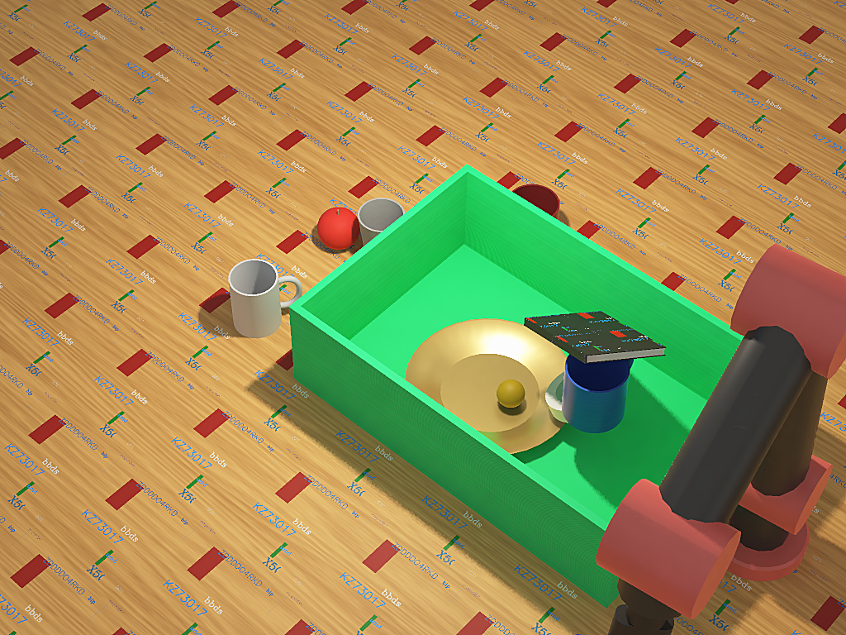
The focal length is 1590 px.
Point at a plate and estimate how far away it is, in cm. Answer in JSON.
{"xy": [477, 371], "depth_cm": 244.1}
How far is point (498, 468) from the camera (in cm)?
216.1
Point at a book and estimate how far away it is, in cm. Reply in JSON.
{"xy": [594, 336], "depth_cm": 223.4}
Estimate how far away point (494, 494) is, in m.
2.212
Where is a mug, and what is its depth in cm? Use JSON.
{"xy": [591, 403], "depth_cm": 221.0}
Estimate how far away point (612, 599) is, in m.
2.184
